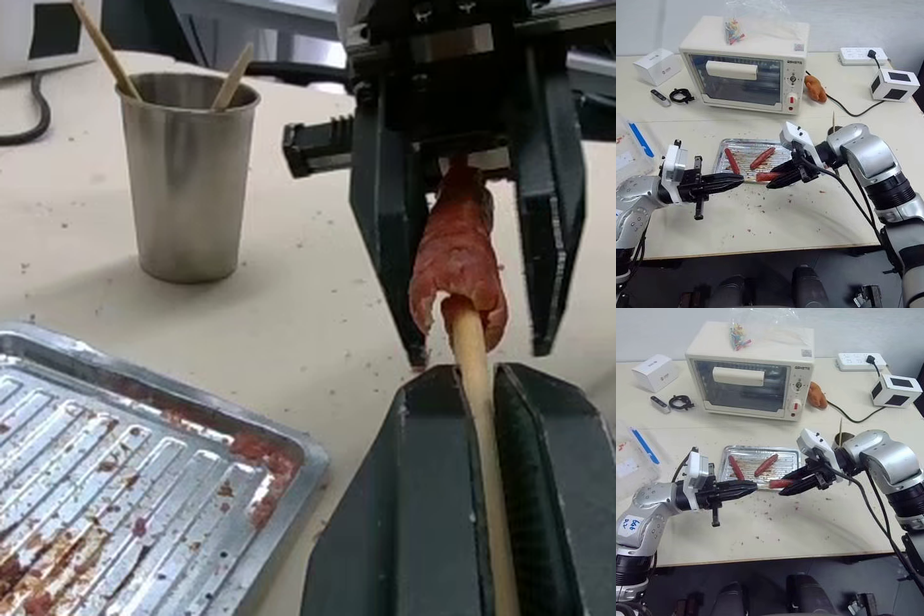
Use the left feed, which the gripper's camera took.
- The metal cup at (x=190, y=166): how wide in centimeters?
- 5.3 cm.
- What size is the metal cup at (x=190, y=166) along its longest edge in centimeters?
- 9.8 cm.
- Tell me the distance from the camera to the metal cup at (x=190, y=166). Give it in centimeters.
- 34.5 cm.
